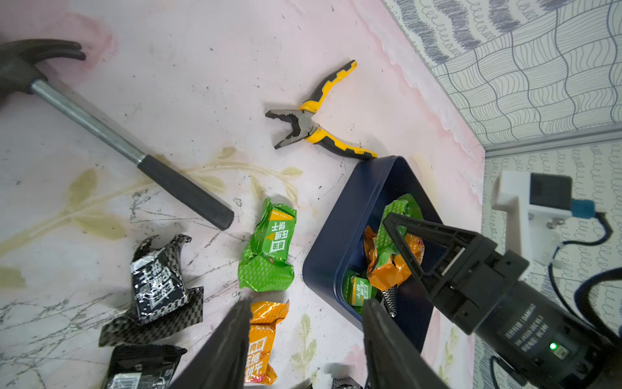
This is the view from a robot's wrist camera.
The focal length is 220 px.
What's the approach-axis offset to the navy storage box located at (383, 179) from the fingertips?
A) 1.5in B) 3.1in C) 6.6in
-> C) 6.6in
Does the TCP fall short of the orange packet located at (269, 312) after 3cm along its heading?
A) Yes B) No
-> A) Yes
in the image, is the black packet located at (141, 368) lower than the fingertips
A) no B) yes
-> B) yes
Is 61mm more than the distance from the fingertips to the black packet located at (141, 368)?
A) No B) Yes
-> A) No
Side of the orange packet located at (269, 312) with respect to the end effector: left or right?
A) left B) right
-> A) left
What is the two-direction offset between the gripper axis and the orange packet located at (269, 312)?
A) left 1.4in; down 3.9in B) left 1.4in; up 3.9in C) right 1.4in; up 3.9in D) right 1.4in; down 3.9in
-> A) left 1.4in; down 3.9in
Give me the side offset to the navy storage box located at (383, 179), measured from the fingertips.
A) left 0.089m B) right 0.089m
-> B) right 0.089m
